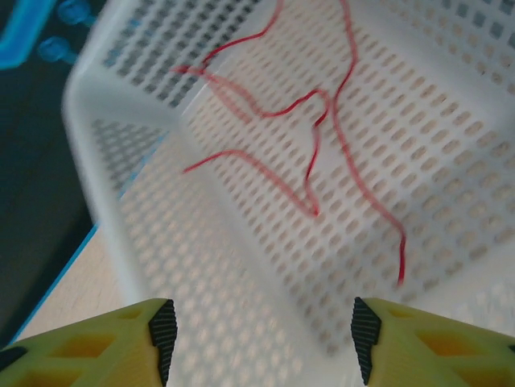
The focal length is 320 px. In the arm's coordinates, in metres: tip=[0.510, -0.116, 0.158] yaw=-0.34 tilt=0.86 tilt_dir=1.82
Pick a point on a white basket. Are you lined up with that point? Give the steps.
White basket: pixel (263, 280)
Where the gripper would land if lowered vertically: (379, 287)
Error right in the image: about -0.092 m
Error up in the image: about 0.003 m
Image right, in the arm's axes = (cos(yaw), sin(yaw)) = (cos(-0.34), sin(-0.34)) = (0.943, -0.333)
Image up, in the arm's axes = (-sin(yaw), cos(yaw)) = (0.333, 0.943)
Move = error right * image right + error up * image up = -0.092 * (0.943, -0.333) + 0.003 * (0.333, 0.943) = (-0.086, 0.033) m
New position = tip + move = (0.510, -0.116) + (-0.086, 0.033) = (0.424, -0.083) m
Length of the move = sqrt((-0.086)^2 + 0.033^2) = 0.092 m
Lined up (within 0.02 m)? 0.092 >= 0.02, so no
